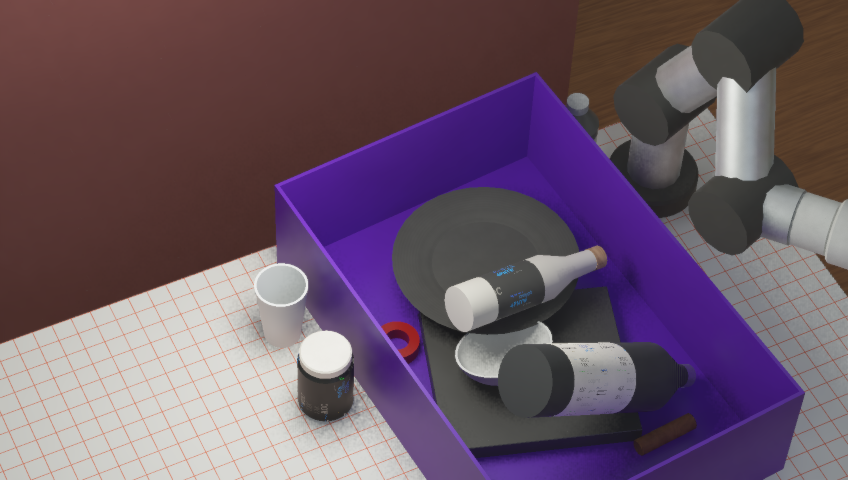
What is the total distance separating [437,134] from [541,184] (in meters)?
0.20

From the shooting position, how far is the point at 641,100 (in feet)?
9.80

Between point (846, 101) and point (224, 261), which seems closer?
point (224, 261)

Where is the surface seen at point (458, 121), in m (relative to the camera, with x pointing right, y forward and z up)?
(0.046, 3.046, 0.158)

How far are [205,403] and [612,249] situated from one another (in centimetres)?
58.6

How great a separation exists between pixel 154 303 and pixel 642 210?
2.144 ft

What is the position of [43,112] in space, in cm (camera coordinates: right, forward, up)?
(-53.5, 322.0, 17.9)

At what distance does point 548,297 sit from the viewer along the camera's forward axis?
9.604ft

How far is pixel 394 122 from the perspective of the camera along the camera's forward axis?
3.61 meters

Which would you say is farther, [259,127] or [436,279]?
[259,127]

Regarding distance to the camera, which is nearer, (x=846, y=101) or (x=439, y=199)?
(x=439, y=199)

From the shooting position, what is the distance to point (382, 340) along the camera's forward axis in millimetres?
2801

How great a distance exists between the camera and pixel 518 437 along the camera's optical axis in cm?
287.6

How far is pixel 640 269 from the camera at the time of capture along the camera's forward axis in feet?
9.90

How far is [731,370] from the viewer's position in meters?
2.90

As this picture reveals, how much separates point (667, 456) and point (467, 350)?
288 millimetres

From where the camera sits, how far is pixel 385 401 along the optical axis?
288.7 centimetres
